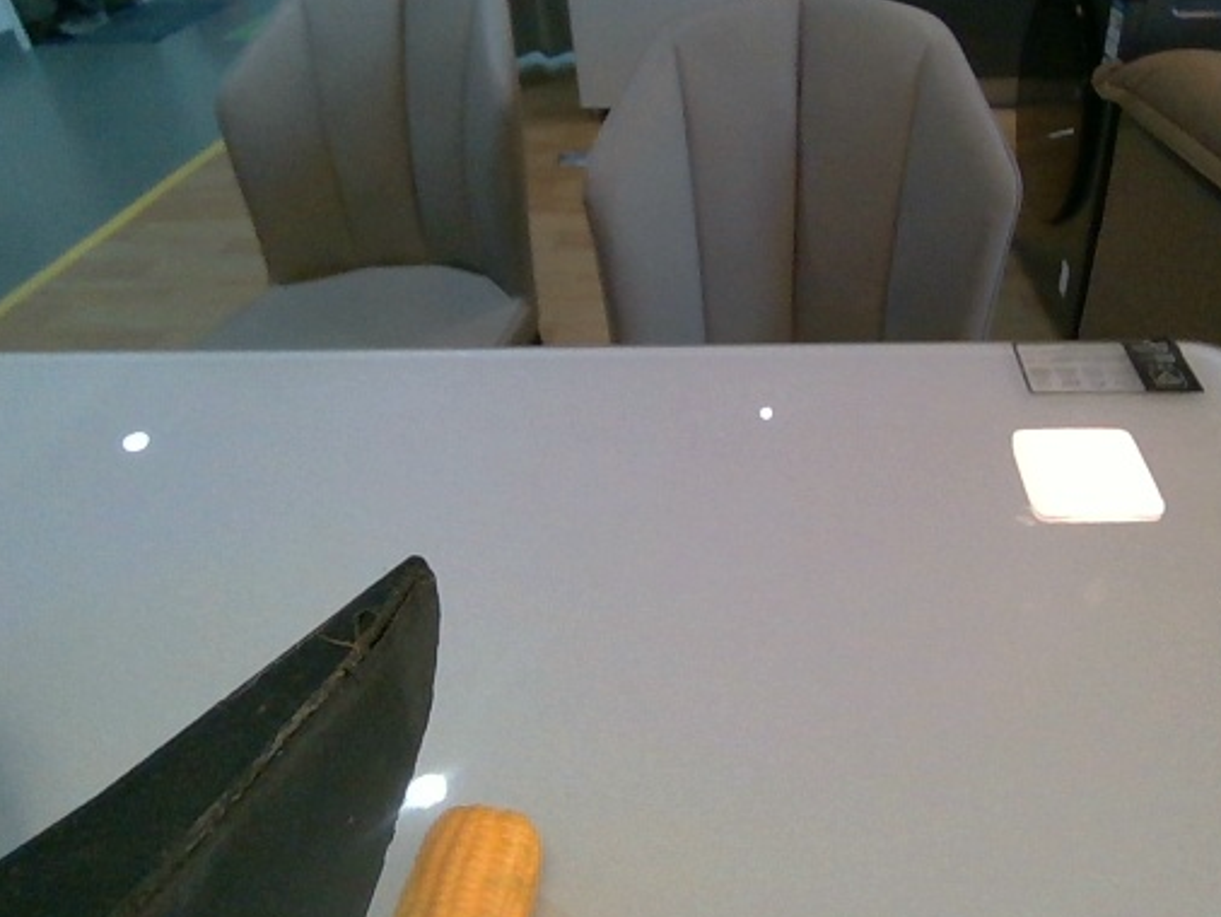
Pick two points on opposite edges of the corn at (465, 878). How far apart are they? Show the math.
True size ≈ 5.3 cm
Edges: (409, 878), (541, 878)
Size in pixels = 541 - 409 = 132 px
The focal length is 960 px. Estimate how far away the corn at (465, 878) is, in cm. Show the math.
Distance from the camera = focal length * true size / size in pixels = 960 * 5.3 / 132 = 38.5 cm
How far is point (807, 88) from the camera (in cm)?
101.4
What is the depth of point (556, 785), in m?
0.468
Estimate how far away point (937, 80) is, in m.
0.978
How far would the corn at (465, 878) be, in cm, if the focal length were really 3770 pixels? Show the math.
Distance from the camera = focal length * true size / size in pixels = 3770 * 5.3 / 132 = 151.4 cm
